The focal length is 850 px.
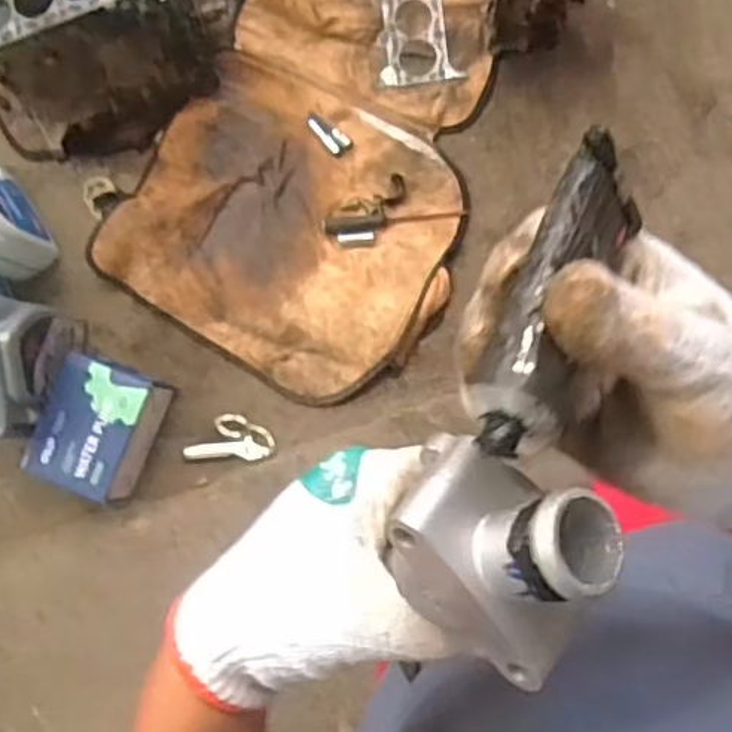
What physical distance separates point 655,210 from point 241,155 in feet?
2.45

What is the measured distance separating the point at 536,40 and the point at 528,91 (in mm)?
86

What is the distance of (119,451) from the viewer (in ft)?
4.75

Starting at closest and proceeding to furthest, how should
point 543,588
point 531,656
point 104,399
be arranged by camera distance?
point 543,588
point 531,656
point 104,399

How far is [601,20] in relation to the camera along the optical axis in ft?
4.86

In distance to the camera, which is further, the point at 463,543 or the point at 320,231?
the point at 320,231

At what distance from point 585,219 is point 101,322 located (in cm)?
140.6

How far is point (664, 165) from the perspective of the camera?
1474 mm

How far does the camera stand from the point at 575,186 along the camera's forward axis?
26.2 cm

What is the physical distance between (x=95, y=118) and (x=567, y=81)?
0.83 meters

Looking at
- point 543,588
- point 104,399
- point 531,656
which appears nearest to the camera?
point 543,588

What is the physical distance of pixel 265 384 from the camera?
151.4 centimetres

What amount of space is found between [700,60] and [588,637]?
4.530 ft

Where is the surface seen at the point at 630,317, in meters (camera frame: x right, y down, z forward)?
(0.080, -0.015, 0.250)

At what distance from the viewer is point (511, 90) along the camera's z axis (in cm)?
150.5

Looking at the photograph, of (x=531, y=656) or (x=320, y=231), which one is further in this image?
(x=320, y=231)

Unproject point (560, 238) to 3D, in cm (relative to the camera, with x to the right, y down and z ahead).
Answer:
(5.9, -3.9, 25.5)

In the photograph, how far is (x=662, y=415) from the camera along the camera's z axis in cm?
27.9

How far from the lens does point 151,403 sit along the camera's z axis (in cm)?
148.8

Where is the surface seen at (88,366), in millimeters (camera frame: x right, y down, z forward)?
(-451, 1, 1452)

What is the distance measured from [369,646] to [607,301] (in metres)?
0.15

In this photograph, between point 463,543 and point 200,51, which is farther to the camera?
point 200,51

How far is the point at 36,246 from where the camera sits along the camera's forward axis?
59.91 inches
